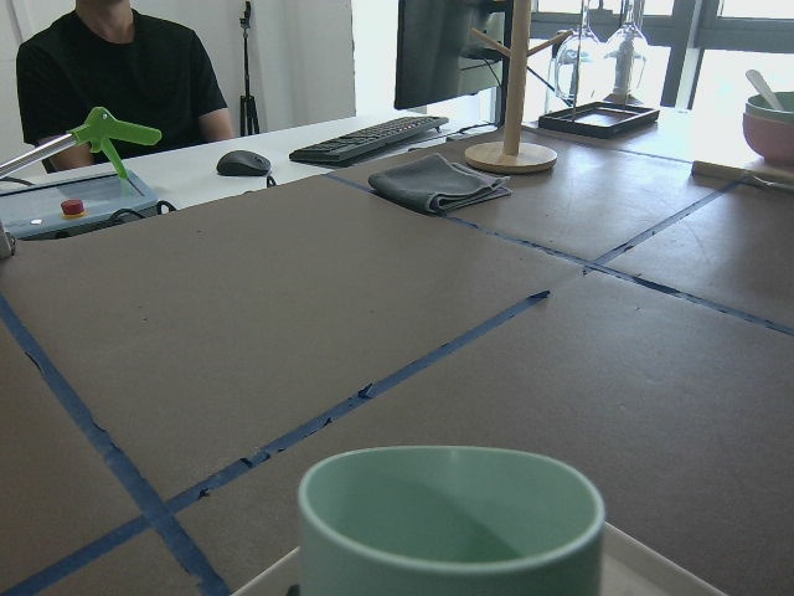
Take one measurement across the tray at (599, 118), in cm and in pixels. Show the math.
Real size: about 17.4 cm
Opposite edges: (548, 114), (648, 124)
Apparent size = sqrt((648 - 548)^2 + (124 - 114)^2) = 100 px
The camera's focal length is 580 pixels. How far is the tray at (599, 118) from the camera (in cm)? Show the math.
Distance = focal length * real size / apparent size = 580 * 17.4 / 100 = 100.9 cm
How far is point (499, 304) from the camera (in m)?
0.449
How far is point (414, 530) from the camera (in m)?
0.159
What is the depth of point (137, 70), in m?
1.323
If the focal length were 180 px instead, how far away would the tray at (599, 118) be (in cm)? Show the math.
Distance = focal length * real size / apparent size = 180 * 17.4 / 100 = 31.3 cm
